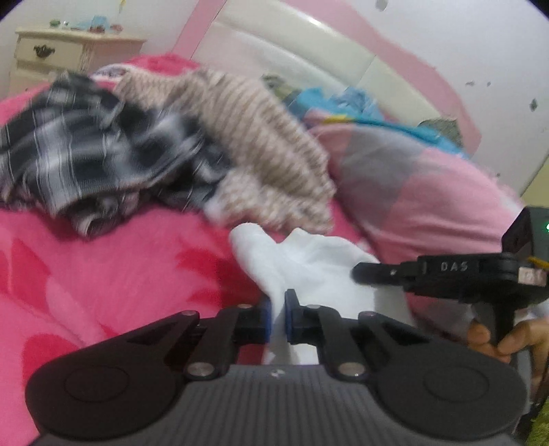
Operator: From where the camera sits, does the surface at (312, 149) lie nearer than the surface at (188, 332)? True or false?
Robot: False
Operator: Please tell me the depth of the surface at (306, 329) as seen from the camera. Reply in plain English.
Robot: It's 0.097 m away.
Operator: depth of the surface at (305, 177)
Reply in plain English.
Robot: Somewhere near 0.317 m.
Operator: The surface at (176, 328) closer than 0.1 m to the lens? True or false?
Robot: True
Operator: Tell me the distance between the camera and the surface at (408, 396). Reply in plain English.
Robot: It's about 0.045 m away.
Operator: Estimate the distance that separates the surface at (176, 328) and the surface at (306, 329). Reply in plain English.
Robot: The distance is about 0.050 m.
